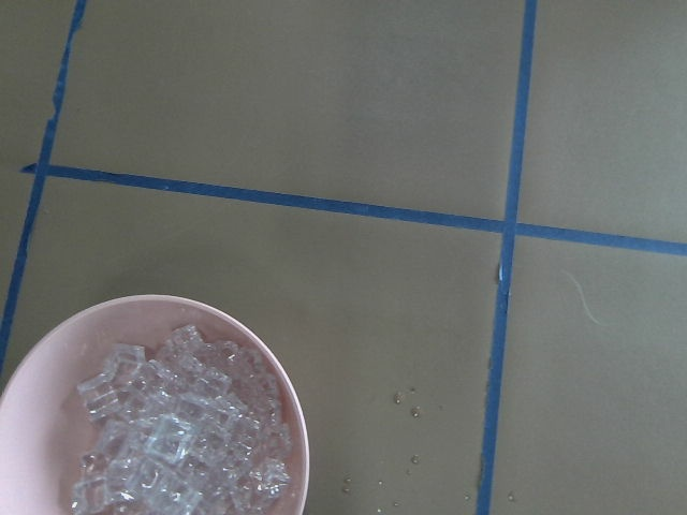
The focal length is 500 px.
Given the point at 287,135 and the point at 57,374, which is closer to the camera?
the point at 57,374

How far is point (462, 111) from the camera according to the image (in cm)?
42.1

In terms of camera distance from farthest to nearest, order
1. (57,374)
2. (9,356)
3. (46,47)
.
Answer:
(46,47), (9,356), (57,374)

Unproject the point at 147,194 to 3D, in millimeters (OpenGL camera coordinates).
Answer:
(-169, 52, -424)

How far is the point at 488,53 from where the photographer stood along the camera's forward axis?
1.399 ft

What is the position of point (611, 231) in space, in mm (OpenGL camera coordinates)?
(215, 20, -401)

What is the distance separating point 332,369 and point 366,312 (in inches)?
2.09

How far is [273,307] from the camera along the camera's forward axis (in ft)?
1.333

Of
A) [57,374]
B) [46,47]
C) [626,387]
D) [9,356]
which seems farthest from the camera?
[46,47]

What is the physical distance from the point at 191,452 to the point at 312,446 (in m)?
0.093

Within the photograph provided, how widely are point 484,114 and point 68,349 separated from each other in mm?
365

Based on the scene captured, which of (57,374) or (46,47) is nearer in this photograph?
(57,374)

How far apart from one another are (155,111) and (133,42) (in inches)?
2.74

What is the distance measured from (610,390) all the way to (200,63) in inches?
17.13

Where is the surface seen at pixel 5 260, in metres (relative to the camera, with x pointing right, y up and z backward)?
(-0.290, -0.004, -0.423)

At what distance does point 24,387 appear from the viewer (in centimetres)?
32.1

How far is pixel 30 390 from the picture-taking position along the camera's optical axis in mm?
326

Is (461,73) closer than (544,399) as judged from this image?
No

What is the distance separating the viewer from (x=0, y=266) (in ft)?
1.387

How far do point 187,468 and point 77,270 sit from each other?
19.1cm

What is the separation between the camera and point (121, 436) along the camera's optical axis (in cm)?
35.6

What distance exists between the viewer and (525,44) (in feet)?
1.398

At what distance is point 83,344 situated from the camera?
34.5 cm
